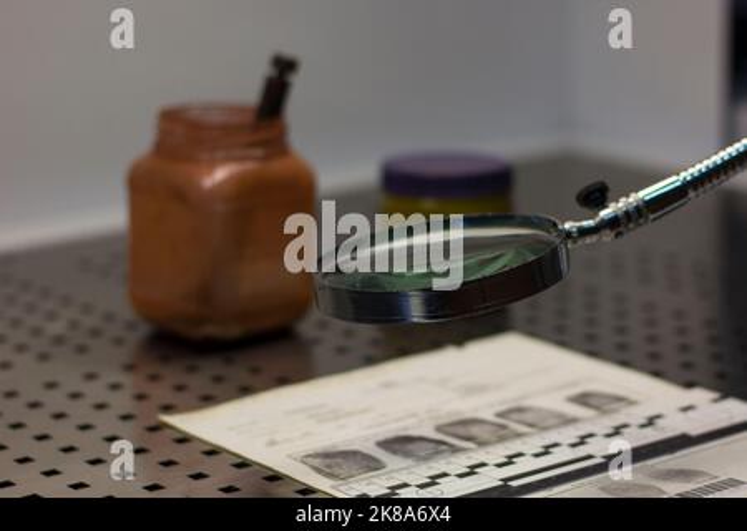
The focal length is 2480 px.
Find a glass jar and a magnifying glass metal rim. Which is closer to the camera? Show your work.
Glass jar: pixel (216, 224), depth ≈ 114.5 cm
Magnifying glass metal rim: pixel (465, 294), depth ≈ 94.8 cm
Compare the depths: 94.8 < 114.5
Closer to the camera: magnifying glass metal rim
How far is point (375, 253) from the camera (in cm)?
100.1
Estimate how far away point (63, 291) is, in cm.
126.0
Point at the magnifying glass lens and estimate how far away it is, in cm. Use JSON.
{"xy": [442, 271], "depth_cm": 97.5}
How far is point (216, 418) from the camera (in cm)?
107.1
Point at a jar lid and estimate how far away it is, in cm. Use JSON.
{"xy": [445, 175], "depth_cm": 125.6}
